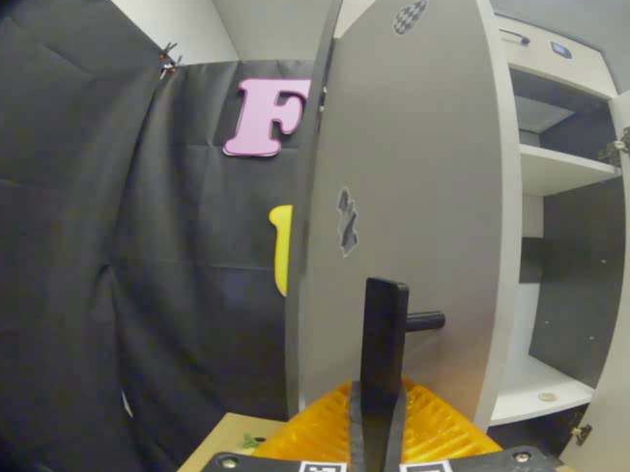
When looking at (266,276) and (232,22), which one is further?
(232,22)

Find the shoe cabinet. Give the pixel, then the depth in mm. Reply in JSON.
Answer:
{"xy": [558, 170], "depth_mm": 145}

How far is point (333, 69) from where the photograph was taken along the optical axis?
0.707 feet

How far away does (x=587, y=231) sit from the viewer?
16.0 cm

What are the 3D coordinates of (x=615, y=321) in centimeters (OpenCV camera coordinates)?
(18.7, 6.6, 11.9)

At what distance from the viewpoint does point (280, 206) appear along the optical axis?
1.127ft

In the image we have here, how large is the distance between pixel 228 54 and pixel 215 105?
767 mm

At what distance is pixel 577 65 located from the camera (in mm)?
119

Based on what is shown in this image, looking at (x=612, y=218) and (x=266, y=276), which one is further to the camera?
(x=266, y=276)

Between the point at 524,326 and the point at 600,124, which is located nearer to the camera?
the point at 600,124

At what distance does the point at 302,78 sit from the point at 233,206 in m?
0.21

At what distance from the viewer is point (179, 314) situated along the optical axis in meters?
0.34

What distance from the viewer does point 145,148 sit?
1.191 ft

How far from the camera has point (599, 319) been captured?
137 mm

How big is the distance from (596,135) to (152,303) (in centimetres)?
48.9

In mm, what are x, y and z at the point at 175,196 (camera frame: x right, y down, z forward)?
(-175, -54, 353)

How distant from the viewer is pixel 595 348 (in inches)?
5.25

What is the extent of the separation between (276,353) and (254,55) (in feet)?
3.71
